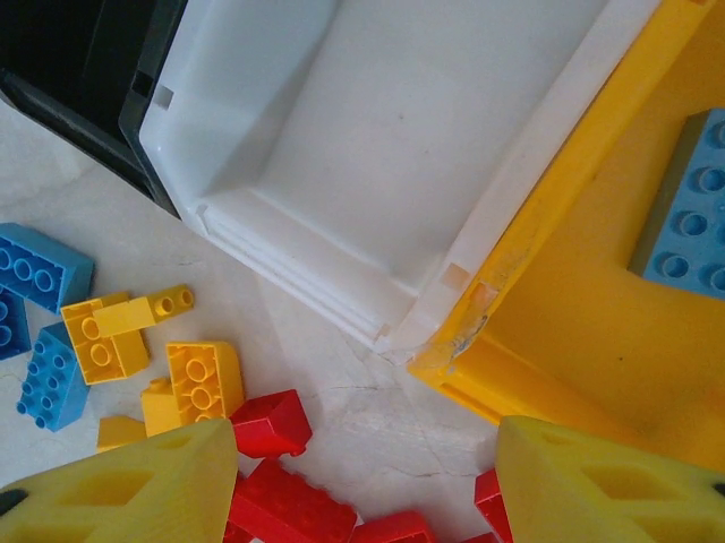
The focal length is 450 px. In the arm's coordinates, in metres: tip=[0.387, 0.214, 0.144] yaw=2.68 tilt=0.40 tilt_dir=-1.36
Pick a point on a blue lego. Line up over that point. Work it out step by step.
Blue lego: at (685, 215)
Going straight down, the gripper lands at: (411, 347)
Error right in the picture ≈ 0.094 m
Error up in the picture ≈ 0.045 m
Picture right, in the arm's axes = (cos(yaw), sin(yaw)) = (cos(2.68), sin(2.68)) = (-0.895, 0.445)
Picture up, in the arm's axes = (-sin(yaw), cos(yaw)) = (-0.445, -0.895)
Move = error right × picture right + error up × picture up = 0.094 × (-0.895, 0.445) + 0.045 × (-0.445, -0.895) = (-0.104, 0.002) m
New position = tip + move = (0.387, 0.214) + (-0.104, 0.002) = (0.283, 0.216) m
Distance to move = √((-0.104)² + 0.002²) = 0.104 m
Lined up already (within 0.02 m)? 0.104 ≥ 0.02, so no
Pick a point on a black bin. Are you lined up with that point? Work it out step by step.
Black bin: at (68, 57)
Going straight down, the gripper lands at: (411, 347)
Error right in the picture ≈ -0.191 m
Error up in the picture ≈ 0.131 m
Picture right, in the arm's axes = (cos(yaw), sin(yaw)) = (cos(2.68), sin(2.68)) = (-0.895, 0.445)
Picture up, in the arm's axes = (-sin(yaw), cos(yaw)) = (-0.445, -0.895)
Move = error right × picture right + error up × picture up = -0.191 × (-0.895, 0.445) + 0.131 × (-0.445, -0.895) = (0.113, -0.202) m
New position = tip + move = (0.387, 0.214) + (0.113, -0.202) = (0.500, 0.012) m
Distance to move = √(0.113² + (-0.202)²) = 0.231 m
Lined up (within 0.02 m)? 0.231 ≥ 0.02, so no
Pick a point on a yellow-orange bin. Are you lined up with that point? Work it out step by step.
Yellow-orange bin: at (566, 306)
Going straight down, the gripper lands at: (411, 347)
Error right in the picture ≈ 0.060 m
Error up in the picture ≈ 0.004 m
Picture right, in the arm's axes = (cos(yaw), sin(yaw)) = (cos(2.68), sin(2.68)) = (-0.895, 0.445)
Picture up, in the arm's axes = (-sin(yaw), cos(yaw)) = (-0.445, -0.895)
Move = error right × picture right + error up × picture up = 0.060 × (-0.895, 0.445) + 0.004 × (-0.445, -0.895) = (-0.055, 0.023) m
New position = tip + move = (0.387, 0.214) + (-0.055, 0.023) = (0.332, 0.237) m
Distance to move = √((-0.055)² + 0.023²) = 0.060 m
Lined up (within 0.02 m)? 0.060 ≥ 0.02, so no
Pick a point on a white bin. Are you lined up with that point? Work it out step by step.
White bin: at (397, 147)
Going straight down, the gripper lands at: (411, 347)
Error right in the picture ≈ -0.015 m
Error up in the picture ≈ 0.076 m
Picture right, in the arm's axes = (cos(yaw), sin(yaw)) = (cos(2.68), sin(2.68)) = (-0.895, 0.445)
Picture up, in the arm's axes = (-sin(yaw), cos(yaw)) = (-0.445, -0.895)
Move = error right × picture right + error up × picture up = -0.015 × (-0.895, 0.445) + 0.076 × (-0.445, -0.895) = (-0.020, -0.075) m
New position = tip + move = (0.387, 0.214) + (-0.020, -0.075) = (0.367, 0.139) m
Distance to move = √((-0.020)² + (-0.075)²) = 0.078 m
Lined up (within 0.02 m)? 0.078 ≥ 0.02, so no
